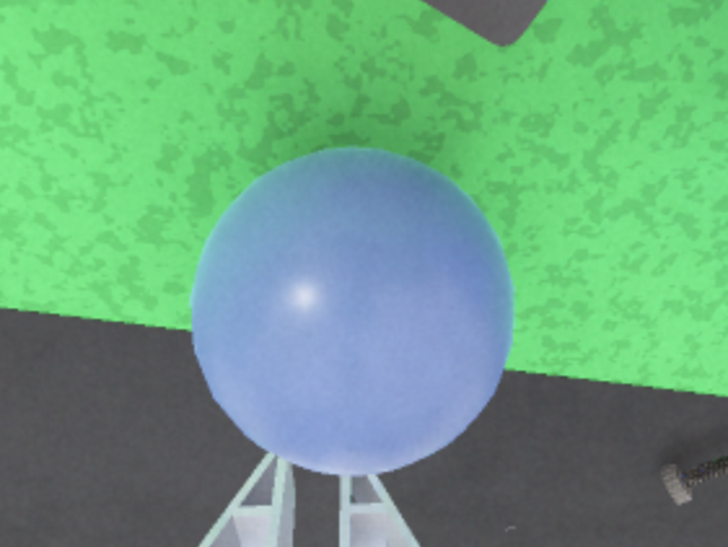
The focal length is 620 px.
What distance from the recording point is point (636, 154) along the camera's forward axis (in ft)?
0.35

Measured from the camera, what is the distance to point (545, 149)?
4.19 inches

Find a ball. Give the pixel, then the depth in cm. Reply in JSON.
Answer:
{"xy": [353, 312], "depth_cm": 7.3}

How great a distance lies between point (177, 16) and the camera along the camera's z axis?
0.298 ft

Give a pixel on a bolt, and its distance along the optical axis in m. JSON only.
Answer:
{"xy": [705, 470], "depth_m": 0.164}

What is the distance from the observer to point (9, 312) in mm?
132
